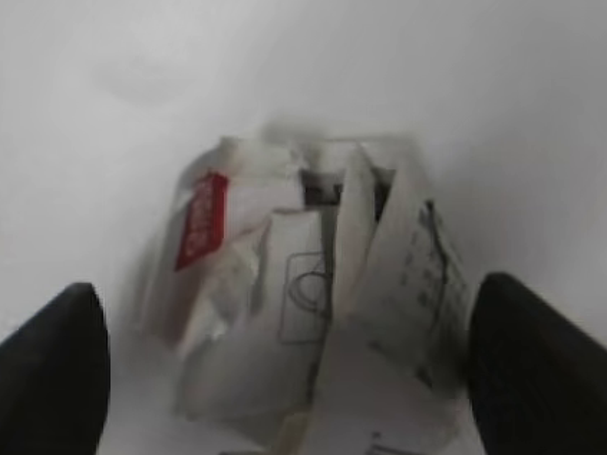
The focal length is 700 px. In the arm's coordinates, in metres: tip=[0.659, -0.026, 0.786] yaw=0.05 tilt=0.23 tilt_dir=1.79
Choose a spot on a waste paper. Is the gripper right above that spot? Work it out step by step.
Waste paper: at (316, 303)
Where the gripper would land: (290, 336)
Gap right in the image ≈ 0.004 m
Gap up in the image ≈ 0.010 m
Image right, in the arm's axes = (cos(yaw), sin(yaw)) = (cos(0.05), sin(0.05)) = (0.999, 0.050)
Image up, in the arm's axes = (-sin(yaw), cos(yaw)) = (-0.050, 0.999)
Move = gap right × image right + gap up × image up = 0.004 × (0.999, 0.050) + 0.010 × (-0.050, 0.999) = (0.003, 0.010) m
New position = tip + move = (0.659, -0.026) + (0.003, 0.010) = (0.662, -0.016) m
Length of the move = √(0.003² + 0.010²) = 0.010 m
Lined up (within 0.02 m)? 0.010 < 0.02, so yes
